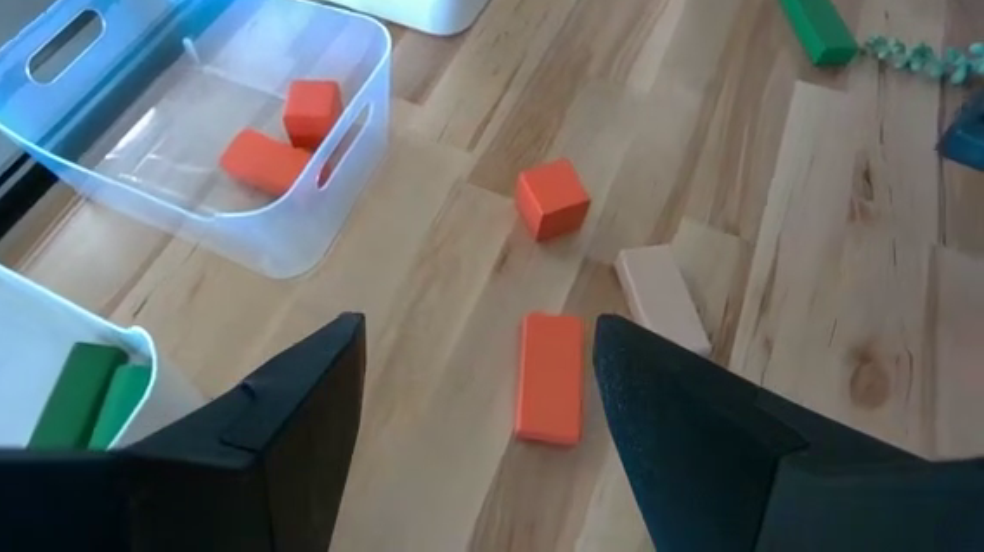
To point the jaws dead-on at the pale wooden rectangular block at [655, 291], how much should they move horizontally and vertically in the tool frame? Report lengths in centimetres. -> In gripper coordinates, pointing the fingers straight at the pale wooden rectangular block at [655, 291] calls for a shift of 10.2 cm to the right and 6.6 cm down.
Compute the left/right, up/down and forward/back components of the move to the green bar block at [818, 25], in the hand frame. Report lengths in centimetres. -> Estimate: 25.2 cm to the right, 6.8 cm up and 31.9 cm forward.
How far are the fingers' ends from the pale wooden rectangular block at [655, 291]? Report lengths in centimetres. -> I estimate 20.8 cm.
